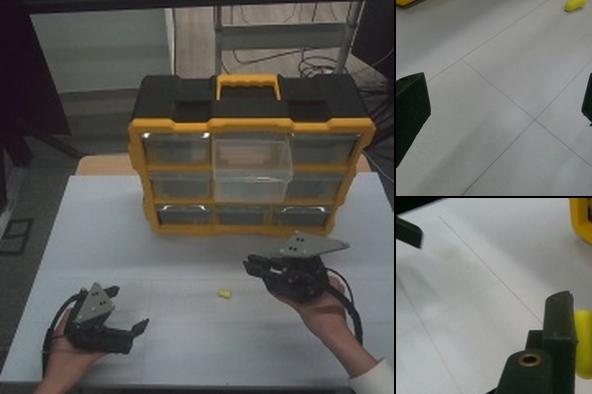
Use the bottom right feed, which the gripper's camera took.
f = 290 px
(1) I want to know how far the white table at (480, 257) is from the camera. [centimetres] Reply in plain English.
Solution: From where the picture was taken, the white table at (480, 257) is about 36.5 centimetres away.
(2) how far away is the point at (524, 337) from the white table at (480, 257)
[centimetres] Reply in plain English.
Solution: distance from the white table at (480, 257) to the point at (524, 337) is roughly 14.0 centimetres
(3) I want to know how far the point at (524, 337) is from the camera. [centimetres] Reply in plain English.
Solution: The camera is separated from the point at (524, 337) by 26.3 centimetres.
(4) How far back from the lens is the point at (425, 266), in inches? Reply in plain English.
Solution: The distance between the lens and the point at (425, 266) is 14.8 inches.
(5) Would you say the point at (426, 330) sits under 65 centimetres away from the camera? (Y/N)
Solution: Y.
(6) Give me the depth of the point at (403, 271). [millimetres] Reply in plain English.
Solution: Measured from the camera, the point at (403, 271) is 379 millimetres away.
